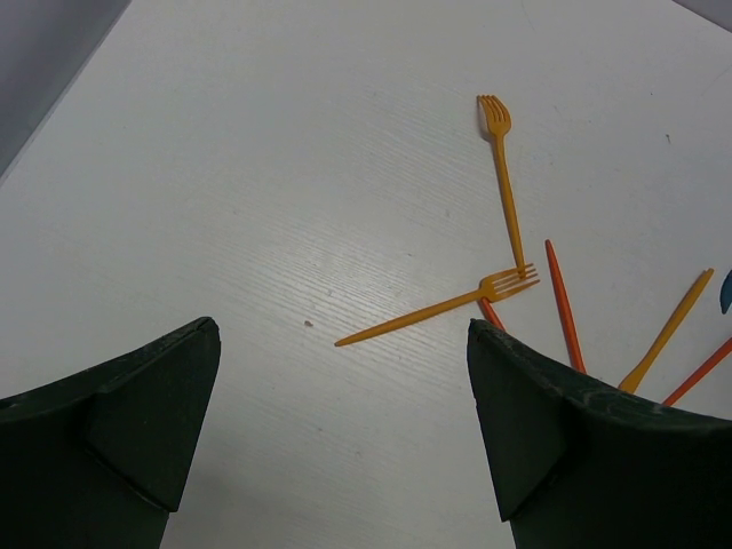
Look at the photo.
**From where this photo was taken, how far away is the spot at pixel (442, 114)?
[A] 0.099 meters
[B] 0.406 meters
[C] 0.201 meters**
B

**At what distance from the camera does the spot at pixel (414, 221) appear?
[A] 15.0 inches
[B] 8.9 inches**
A

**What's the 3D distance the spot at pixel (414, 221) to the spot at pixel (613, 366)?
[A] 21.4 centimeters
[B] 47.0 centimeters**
A

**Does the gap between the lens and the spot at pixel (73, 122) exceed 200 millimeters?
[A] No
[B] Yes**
B

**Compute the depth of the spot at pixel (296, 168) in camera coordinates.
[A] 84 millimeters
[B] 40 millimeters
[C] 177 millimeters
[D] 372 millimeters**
D

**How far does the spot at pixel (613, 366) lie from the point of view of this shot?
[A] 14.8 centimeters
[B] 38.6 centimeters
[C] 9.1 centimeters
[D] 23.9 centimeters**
B

